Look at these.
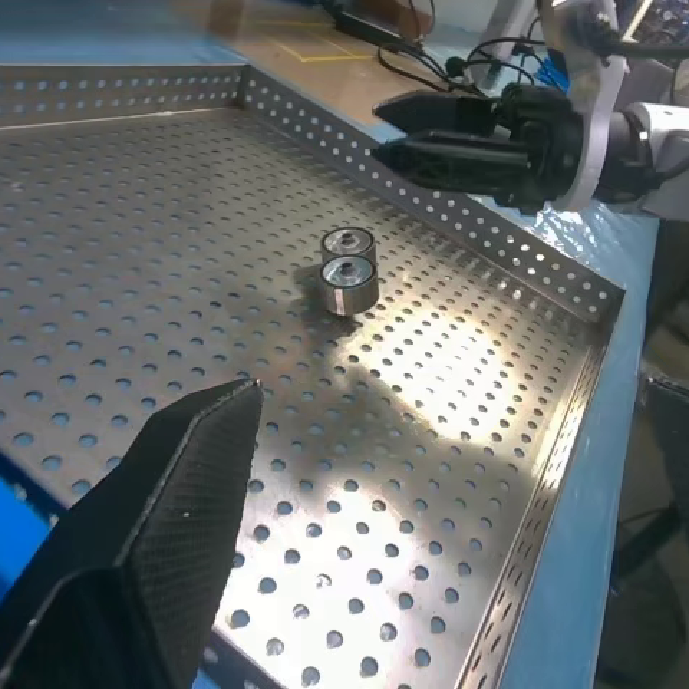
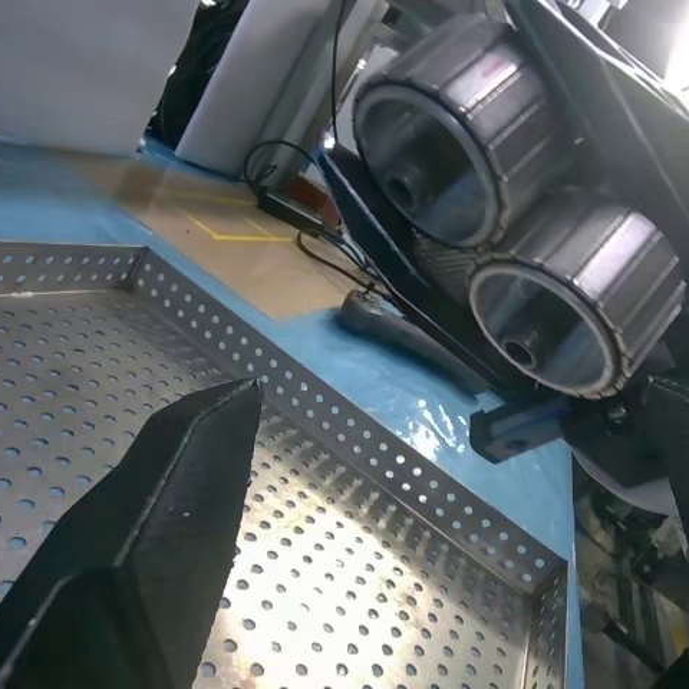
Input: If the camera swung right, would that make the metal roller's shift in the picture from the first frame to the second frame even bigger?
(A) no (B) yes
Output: A
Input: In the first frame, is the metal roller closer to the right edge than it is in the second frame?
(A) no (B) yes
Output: A
